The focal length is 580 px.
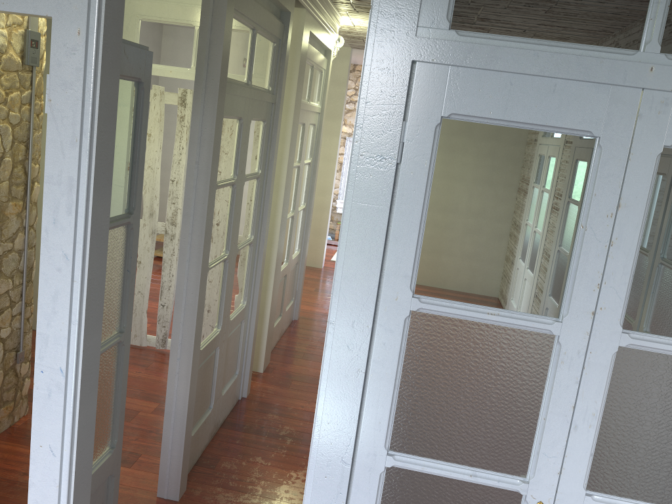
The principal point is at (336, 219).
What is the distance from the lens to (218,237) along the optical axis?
4.52 metres

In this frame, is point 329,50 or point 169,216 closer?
point 169,216

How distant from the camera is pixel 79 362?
163 cm

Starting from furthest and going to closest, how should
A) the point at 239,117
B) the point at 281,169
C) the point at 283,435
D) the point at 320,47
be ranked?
the point at 320,47, the point at 281,169, the point at 283,435, the point at 239,117

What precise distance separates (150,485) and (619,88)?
2948 millimetres

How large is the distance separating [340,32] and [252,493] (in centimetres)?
483

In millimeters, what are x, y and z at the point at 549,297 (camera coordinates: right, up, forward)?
(521, -190, 1416)

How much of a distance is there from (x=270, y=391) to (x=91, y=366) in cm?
276

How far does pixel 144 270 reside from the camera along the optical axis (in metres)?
4.65

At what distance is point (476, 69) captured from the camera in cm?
135

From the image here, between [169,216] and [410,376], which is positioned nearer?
[410,376]

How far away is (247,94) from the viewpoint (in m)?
3.18

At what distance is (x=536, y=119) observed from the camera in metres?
1.35

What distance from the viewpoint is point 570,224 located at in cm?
138

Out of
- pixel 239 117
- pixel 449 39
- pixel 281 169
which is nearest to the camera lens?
pixel 449 39

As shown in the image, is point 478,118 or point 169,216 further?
point 169,216

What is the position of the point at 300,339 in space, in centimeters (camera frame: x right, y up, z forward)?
(-33, -112, 540)

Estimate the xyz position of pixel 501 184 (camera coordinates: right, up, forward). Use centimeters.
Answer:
(40, 8, 139)

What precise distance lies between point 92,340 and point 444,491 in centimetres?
106

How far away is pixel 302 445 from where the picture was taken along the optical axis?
366 cm

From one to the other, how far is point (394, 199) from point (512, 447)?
2.31 ft

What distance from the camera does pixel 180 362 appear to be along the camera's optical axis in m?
2.88

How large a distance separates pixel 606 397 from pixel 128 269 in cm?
155
